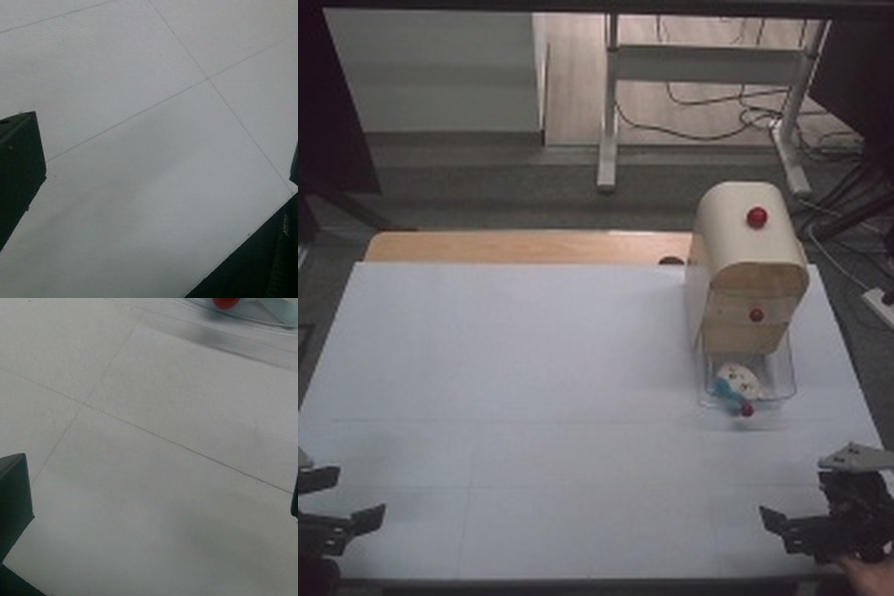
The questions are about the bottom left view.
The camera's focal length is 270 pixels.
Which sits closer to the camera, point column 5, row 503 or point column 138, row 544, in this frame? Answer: Point column 5, row 503 sits closer.
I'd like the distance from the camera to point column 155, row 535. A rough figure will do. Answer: About 0.15 metres from the camera.
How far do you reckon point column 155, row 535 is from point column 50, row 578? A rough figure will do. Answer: 0.06 metres
